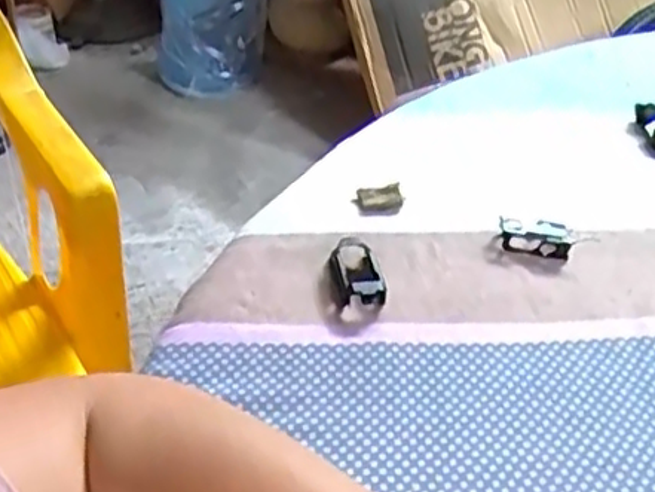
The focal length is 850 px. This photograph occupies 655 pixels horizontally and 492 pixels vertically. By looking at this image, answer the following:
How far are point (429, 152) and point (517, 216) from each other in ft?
0.25

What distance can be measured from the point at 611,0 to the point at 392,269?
1978 millimetres

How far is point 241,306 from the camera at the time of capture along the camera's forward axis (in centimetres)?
42.9

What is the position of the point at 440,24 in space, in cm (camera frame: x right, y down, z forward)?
(27.9, -54.8, 214.0)

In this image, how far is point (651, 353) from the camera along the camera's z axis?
43.0 centimetres

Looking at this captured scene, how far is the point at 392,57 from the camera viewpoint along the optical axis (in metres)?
2.31

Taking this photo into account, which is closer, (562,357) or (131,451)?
(131,451)

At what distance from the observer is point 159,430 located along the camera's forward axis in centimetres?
26.9

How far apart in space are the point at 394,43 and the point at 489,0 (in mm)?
266

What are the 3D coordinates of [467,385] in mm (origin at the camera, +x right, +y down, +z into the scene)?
(66, 66, 404)

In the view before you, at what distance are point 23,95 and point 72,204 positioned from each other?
0.25 m

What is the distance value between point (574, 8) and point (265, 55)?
871 millimetres

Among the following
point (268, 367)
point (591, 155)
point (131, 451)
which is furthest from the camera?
point (591, 155)

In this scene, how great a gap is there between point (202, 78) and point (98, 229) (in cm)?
148.1

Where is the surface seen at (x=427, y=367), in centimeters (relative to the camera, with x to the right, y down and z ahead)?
(4.8, 5.9, 40.9)

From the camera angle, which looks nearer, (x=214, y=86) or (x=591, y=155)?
(x=591, y=155)

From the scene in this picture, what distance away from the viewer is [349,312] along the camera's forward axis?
42.9 cm

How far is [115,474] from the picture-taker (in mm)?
263

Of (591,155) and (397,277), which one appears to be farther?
(591,155)

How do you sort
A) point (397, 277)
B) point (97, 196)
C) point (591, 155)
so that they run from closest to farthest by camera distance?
point (397, 277) → point (591, 155) → point (97, 196)

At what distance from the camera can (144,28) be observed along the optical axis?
2.75 m

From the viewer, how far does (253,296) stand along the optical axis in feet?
1.42

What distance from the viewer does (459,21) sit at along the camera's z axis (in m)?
2.17
